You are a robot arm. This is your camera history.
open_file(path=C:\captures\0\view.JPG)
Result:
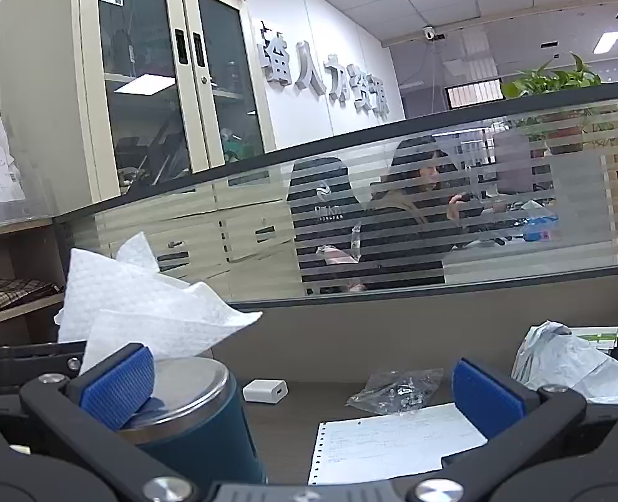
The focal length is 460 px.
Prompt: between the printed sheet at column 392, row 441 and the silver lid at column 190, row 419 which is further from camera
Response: The printed sheet

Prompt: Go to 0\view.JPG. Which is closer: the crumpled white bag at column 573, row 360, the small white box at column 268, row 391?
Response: The crumpled white bag

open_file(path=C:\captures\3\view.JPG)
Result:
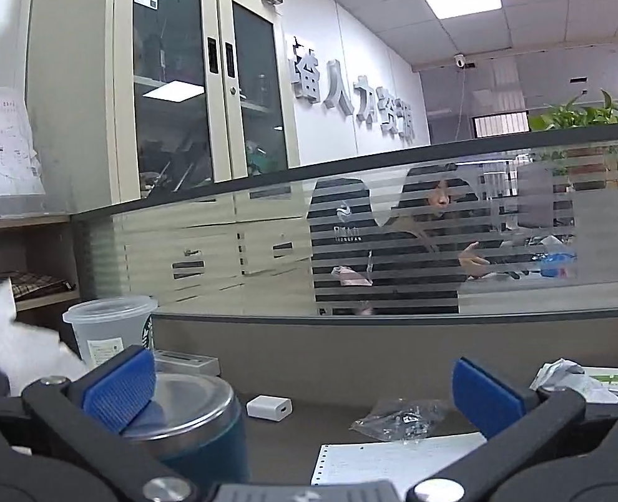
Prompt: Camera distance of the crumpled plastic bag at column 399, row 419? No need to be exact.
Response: 525 millimeters

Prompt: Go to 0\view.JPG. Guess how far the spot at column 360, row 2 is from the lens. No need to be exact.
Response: 3506 millimeters

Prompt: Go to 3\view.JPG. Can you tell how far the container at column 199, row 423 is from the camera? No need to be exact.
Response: 117 millimeters

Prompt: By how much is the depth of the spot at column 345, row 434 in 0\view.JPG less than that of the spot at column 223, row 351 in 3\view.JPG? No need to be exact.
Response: 234 millimeters

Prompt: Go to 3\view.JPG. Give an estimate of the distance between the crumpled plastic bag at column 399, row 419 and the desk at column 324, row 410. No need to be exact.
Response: 126 millimeters

